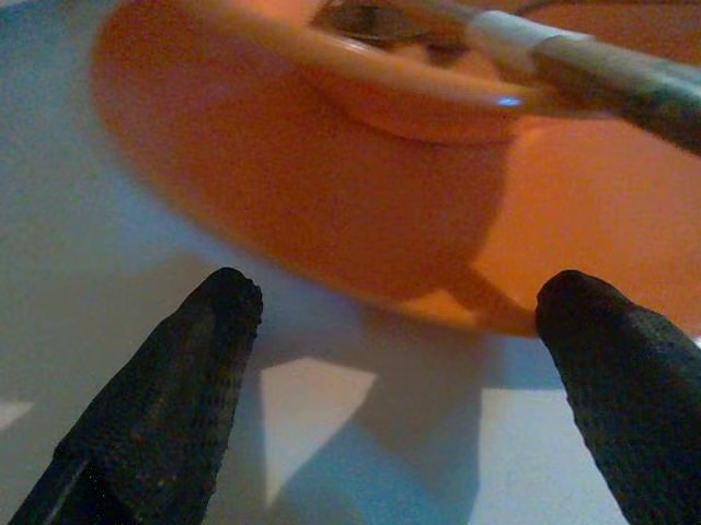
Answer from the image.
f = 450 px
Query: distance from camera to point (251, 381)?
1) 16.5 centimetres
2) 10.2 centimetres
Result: 2) 10.2 centimetres
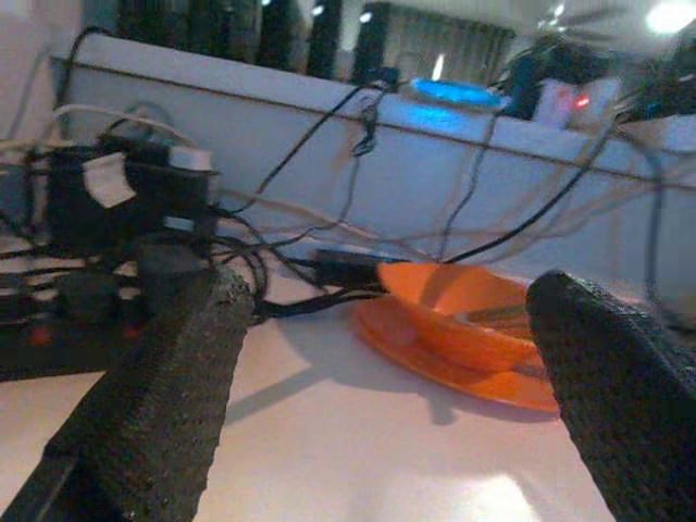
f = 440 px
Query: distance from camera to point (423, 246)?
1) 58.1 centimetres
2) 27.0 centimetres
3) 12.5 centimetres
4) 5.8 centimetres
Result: 1) 58.1 centimetres
